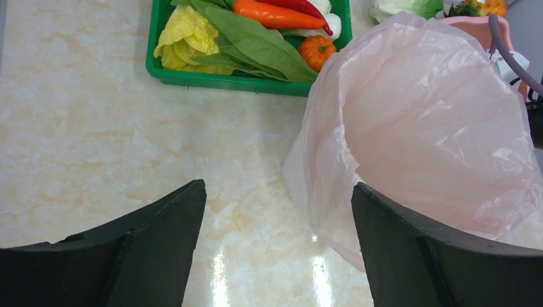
Are the camera and point (220, 121) separated by more than 110 centimetres?
Answer:
No.
Which one's further back, point (59, 233) or point (398, 242)?
Answer:
Point (59, 233).
Estimate the camera's range to point (348, 196). Measure in centimeters.
Answer:
Approximately 23.3 centimetres.
